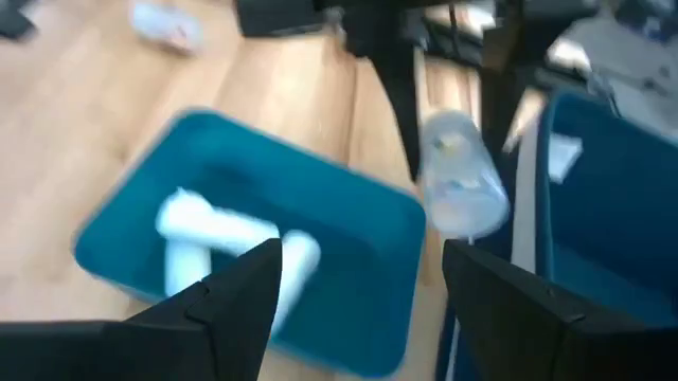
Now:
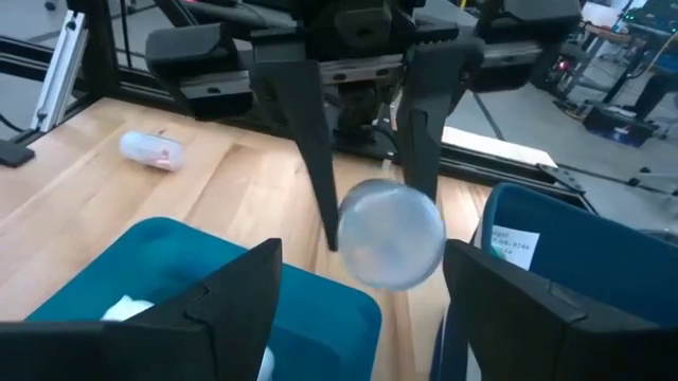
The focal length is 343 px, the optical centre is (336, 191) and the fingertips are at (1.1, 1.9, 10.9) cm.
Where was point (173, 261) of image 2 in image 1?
[216, 155]
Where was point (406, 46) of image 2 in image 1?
out of view
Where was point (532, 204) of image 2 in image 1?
[584, 114]
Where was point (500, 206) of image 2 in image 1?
[556, 117]
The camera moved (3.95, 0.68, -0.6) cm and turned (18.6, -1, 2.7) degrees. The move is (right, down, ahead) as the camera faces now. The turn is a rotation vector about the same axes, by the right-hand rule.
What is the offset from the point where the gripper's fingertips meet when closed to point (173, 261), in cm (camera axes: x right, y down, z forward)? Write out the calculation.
In image 1: (216, 155)
Lens distortion: small
Without the rotation = (216, 155) rotated by (-18.6, 1, -2.7) degrees = (221, 273)
Shift in x = 221 − 173 = 48 px
Pixels from centre = 221 − 336 = -115 px
Depth = (focal length × move right − pixels from centre × move ahead) ÷ shift = (343 × 3.95 − (-115) × (-0.6)) ÷ 48 = (1354.85 − 69) ÷ 48 = 1285.85 ÷ 48 = 26.8 cm
Right of the camera = (x − centre x) × depth ÷ focal length = (173 − 336) × 26.8 ÷ 343 = -12.7 cm
Down from the camera = (y − centre y) × depth ÷ focal length = (261 − 191) × 26.8 ÷ 343 = 5.5 cm
Offset = (right, down, depth) − fingertips = (-12.7, 5.5, 26.8) − (1.1, 1.9, 10.9) = (-13.8, 3.6, 15.9) cm
Would closing now pinch that exact spot? no
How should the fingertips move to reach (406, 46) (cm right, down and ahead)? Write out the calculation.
In image 1: out of view, so can't triangulate
Estimated depth ≈ 15.2 cm
Right of the camera = (x − centre x) × depth ÷ focal length = (406 − 336) × 15.2 ÷ 343 = 3.1 cm
Down from the camera = (y − centre y) × depth ÷ focal length = (46 − 191) × 15.2 ÷ 343 = -6.4 cm
Offset = (right, down, depth) − fingertips = (3.1, -6.4, 15.2) − (1.1, 1.9, 10.9) = (2.0, -8.3, 4.3) cm
Would closing now pinch that exact spot? no
